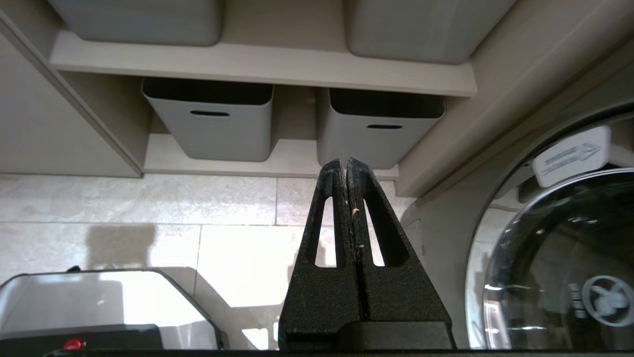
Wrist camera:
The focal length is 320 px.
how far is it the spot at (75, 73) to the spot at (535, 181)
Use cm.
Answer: I'd say 76.1 cm.
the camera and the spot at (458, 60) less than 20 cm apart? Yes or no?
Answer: No.
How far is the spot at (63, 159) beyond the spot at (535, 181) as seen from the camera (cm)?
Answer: Depth difference is 32.0 cm.
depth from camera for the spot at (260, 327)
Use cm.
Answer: The spot at (260, 327) sits about 80.7 cm away.
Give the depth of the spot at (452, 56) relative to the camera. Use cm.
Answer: About 58.0 cm.
